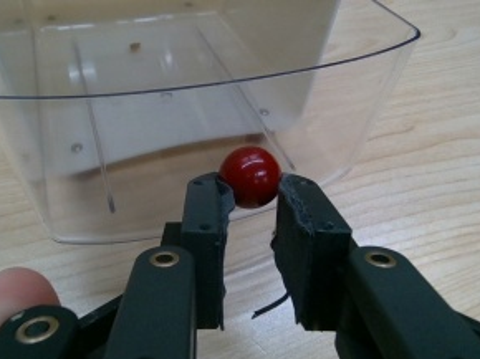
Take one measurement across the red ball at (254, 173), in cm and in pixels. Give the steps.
Physical span ≈ 1.7 cm
Edge pixels: (232, 187), (277, 161)
Span in pixels = √((277 − 232)² + (187 − 161)²) = 52 px
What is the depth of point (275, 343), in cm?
13.5
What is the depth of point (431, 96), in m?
0.24
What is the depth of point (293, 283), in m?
0.09
